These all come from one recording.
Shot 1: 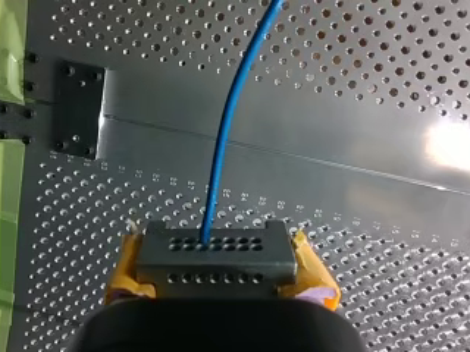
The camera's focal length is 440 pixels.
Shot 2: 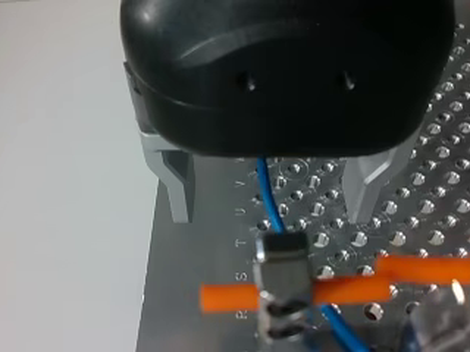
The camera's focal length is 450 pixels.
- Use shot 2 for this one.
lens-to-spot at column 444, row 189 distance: 255mm.
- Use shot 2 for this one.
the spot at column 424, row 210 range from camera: 246mm.
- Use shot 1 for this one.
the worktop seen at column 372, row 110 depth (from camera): 448mm.
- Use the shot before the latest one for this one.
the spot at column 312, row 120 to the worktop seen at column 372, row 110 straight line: 58mm.
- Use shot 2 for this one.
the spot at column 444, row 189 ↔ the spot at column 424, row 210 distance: 21mm.
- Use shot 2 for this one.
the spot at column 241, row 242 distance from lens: 239mm.
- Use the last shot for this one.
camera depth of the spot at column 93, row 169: 309mm.
